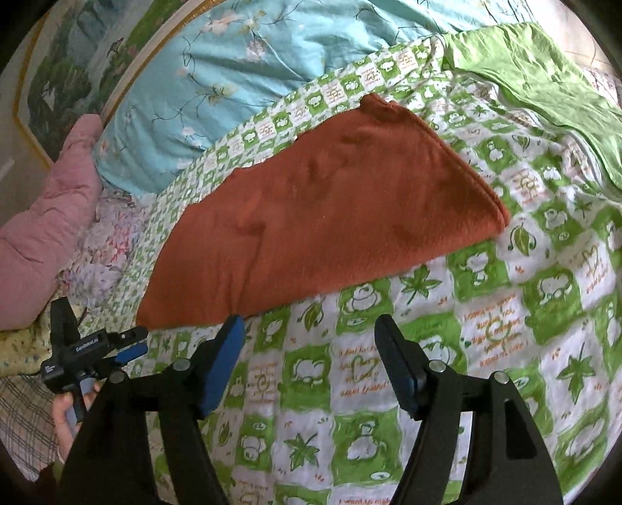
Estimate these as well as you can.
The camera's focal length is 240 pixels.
(1) Report the depth value at the cloth at pixel [322, 218].
Solution: Around 22.4 cm.
(2) Report the depth value at the teal floral duvet at pixel [233, 65].
Solution: Around 37.6 cm.
(3) Report the depth value at the spot at pixel [248, 378].
Solution: Around 17.3 cm.
(4) Report the depth value at the spot at pixel [279, 364].
Solution: Around 16.2 cm.
